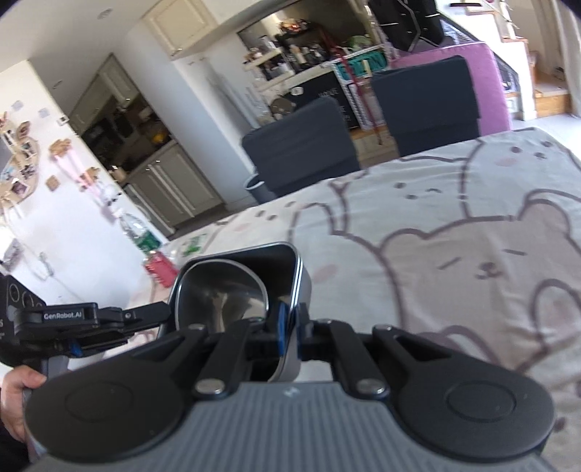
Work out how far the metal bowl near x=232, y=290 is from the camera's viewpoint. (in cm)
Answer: 20 centimetres.
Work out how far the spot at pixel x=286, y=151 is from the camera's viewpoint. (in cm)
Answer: 97 centimetres.
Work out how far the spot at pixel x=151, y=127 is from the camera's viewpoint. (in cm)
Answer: 220 centimetres.
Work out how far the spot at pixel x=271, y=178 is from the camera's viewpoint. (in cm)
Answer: 105 centimetres.
